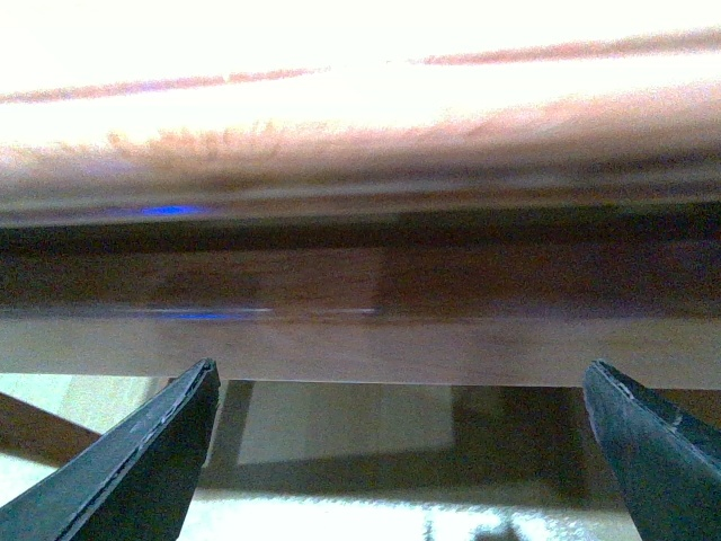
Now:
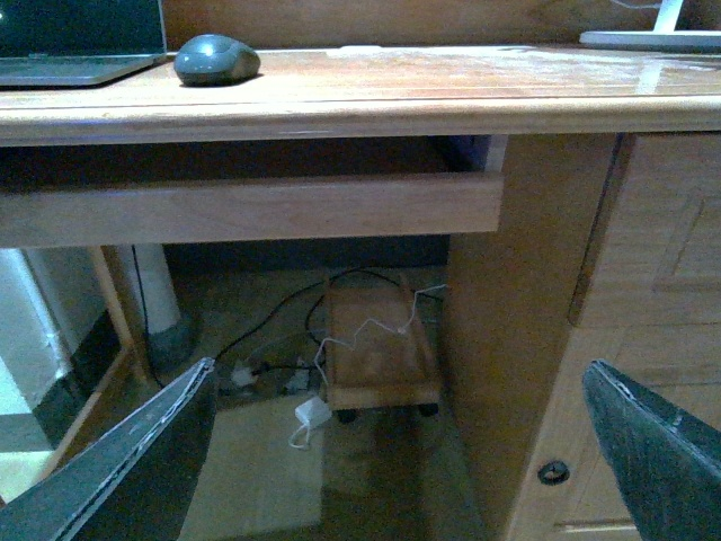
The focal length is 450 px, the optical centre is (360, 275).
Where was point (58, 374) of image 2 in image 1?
hidden
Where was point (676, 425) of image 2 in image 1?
on the gripper
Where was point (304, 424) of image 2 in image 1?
hidden
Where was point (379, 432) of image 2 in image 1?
hidden
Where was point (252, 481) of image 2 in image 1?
[373, 396]
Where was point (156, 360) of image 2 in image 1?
hidden
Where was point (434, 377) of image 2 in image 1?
hidden
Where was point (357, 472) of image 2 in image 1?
[491, 393]
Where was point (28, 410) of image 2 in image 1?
hidden
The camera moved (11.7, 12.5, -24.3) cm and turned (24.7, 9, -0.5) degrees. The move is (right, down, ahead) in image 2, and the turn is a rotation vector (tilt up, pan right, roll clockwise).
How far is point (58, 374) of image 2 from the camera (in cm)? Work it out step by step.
Match in image 1: hidden, so can't triangulate
Depth ≈ 91.3 cm
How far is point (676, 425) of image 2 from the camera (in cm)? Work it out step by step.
Match in image 1: it moves with the camera, so can't triangulate
Depth ≈ 7.6 cm
